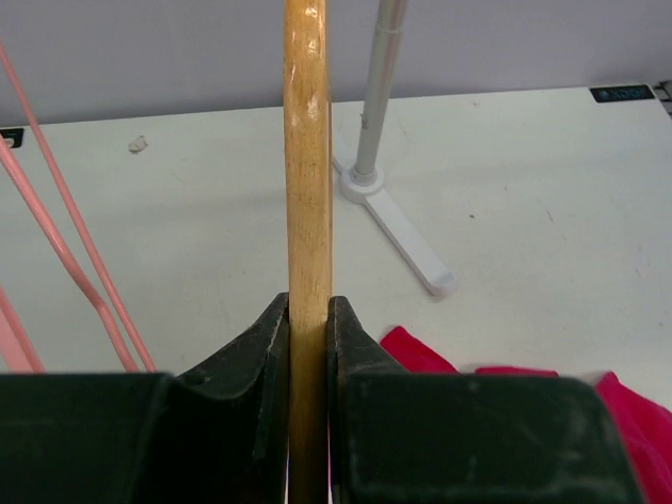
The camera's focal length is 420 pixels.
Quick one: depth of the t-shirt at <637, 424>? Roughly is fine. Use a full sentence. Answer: The distance from the camera to the t-shirt at <637, 424> is 17 in.
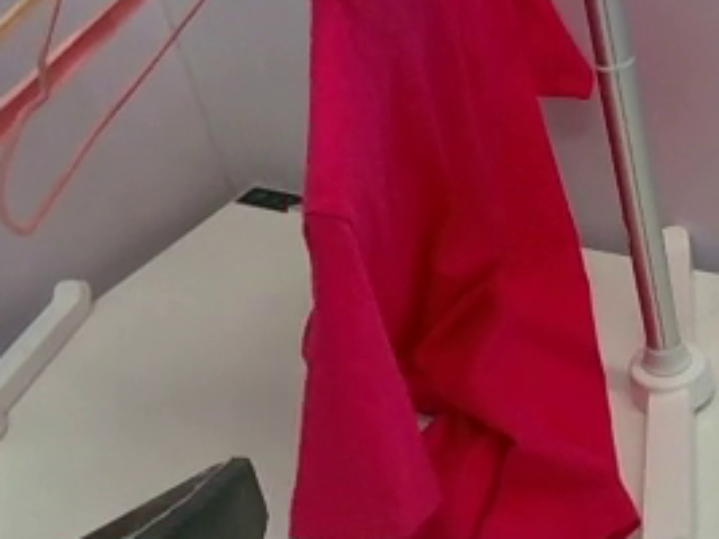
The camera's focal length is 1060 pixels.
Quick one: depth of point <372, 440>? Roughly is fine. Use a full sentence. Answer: The distance from the camera to point <372, 440> is 20 in.
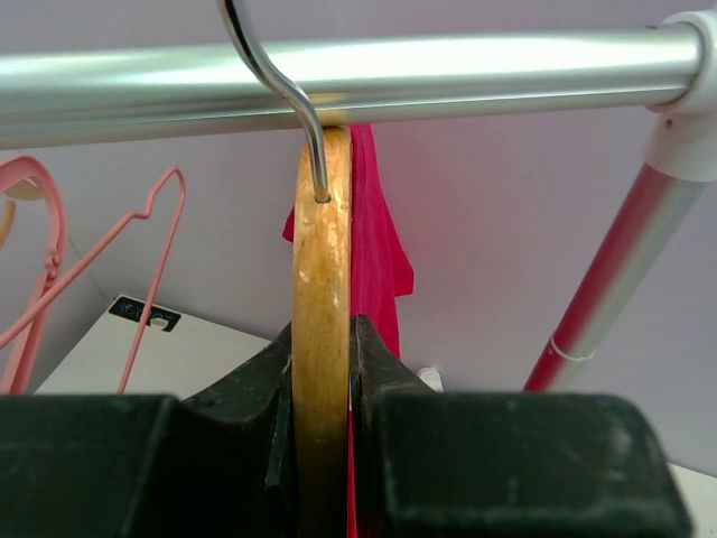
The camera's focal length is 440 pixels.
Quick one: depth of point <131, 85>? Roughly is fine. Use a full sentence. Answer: The distance from the camera to point <131, 85> is 4 in.
